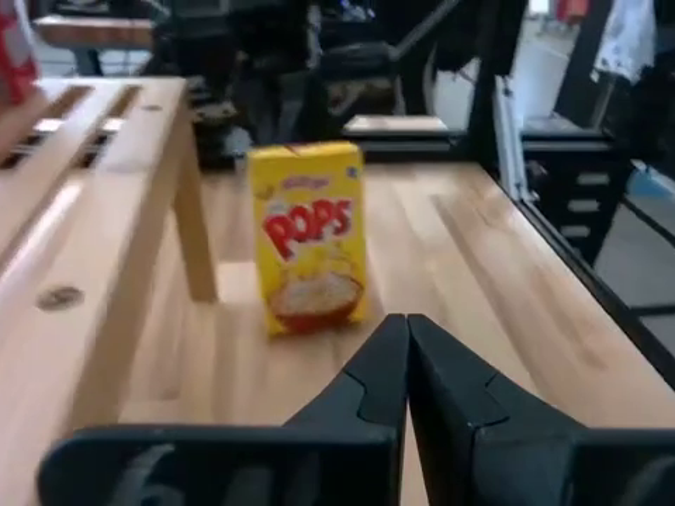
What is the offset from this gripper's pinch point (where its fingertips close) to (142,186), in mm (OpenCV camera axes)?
(-92, -46, 73)

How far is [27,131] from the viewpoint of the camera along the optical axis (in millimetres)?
211

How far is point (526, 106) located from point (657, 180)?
45.54 inches

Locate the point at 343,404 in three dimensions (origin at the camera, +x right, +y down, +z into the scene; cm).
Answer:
(0.1, 2.1, 6.3)

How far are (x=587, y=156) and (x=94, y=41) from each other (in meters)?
1.47

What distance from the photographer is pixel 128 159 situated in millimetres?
197

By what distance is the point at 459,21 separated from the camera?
1.780ft

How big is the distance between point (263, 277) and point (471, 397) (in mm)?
248

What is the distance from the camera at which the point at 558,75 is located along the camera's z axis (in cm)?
408.7

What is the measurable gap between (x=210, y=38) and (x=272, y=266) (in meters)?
0.31

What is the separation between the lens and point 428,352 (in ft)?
0.27

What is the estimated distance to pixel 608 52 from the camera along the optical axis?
3.03 m

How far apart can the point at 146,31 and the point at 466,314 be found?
4.815 ft

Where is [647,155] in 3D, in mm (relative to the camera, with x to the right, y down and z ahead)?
(447, -141, 624)

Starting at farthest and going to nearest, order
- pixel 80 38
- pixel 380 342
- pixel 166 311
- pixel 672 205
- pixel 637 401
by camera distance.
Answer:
pixel 672 205, pixel 80 38, pixel 166 311, pixel 637 401, pixel 380 342

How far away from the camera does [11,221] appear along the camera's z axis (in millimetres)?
155

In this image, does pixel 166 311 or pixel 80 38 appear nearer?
pixel 166 311

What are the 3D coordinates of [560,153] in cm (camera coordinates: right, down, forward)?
(30.7, -13.6, 60.6)

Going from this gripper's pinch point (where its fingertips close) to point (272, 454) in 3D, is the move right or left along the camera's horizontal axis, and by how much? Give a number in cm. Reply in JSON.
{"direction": "left", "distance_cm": 2.3}

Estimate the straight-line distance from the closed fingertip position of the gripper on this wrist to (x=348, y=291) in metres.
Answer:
0.21

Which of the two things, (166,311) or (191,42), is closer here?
(166,311)

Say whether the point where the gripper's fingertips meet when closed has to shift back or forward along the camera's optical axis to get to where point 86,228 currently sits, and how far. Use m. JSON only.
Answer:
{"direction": "forward", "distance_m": 0.049}

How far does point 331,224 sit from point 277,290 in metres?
0.06

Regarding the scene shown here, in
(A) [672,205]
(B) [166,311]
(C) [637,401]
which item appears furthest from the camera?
(A) [672,205]

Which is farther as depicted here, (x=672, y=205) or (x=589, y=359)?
(x=672, y=205)

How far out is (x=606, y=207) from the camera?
0.65 metres

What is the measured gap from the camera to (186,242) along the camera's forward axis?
0.32m
